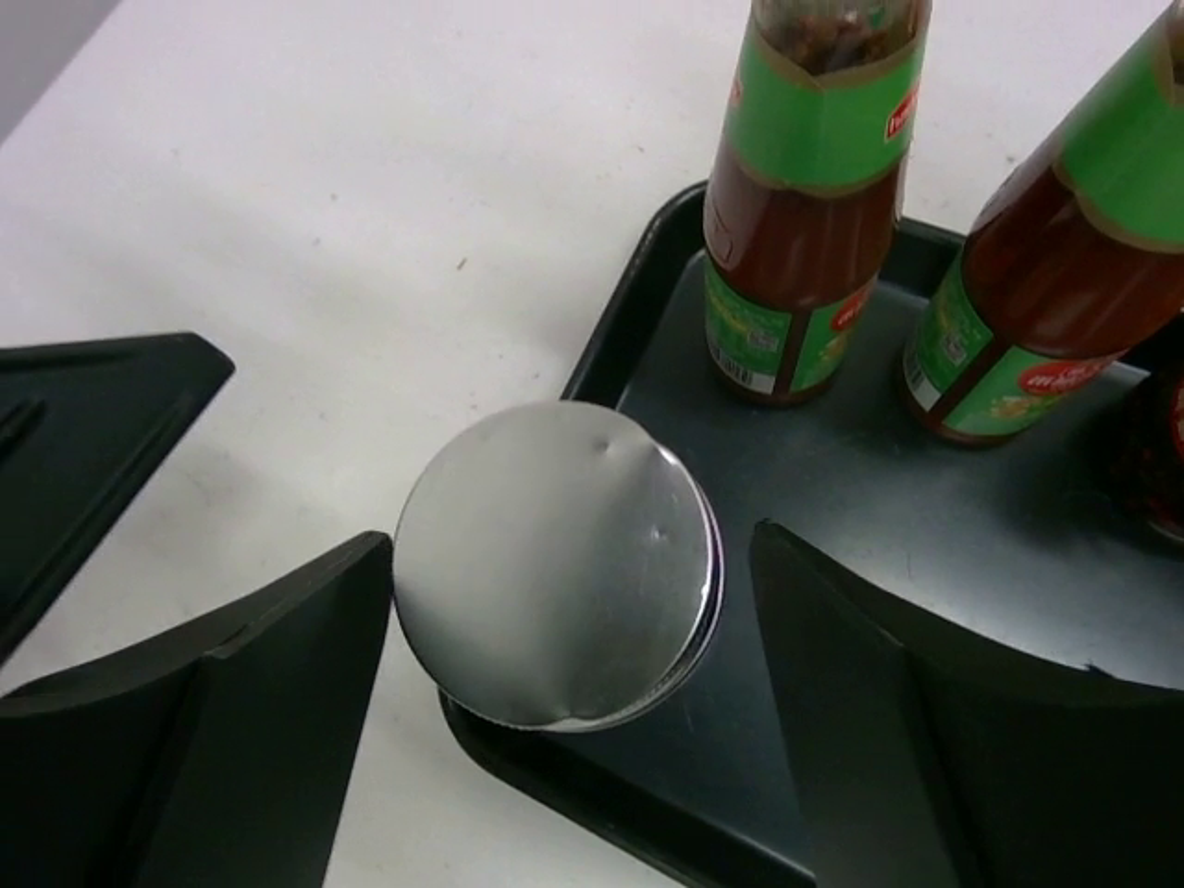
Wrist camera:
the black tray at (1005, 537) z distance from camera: 25.4cm
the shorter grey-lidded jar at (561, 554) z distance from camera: 12.2cm
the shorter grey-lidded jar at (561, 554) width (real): 5.7cm
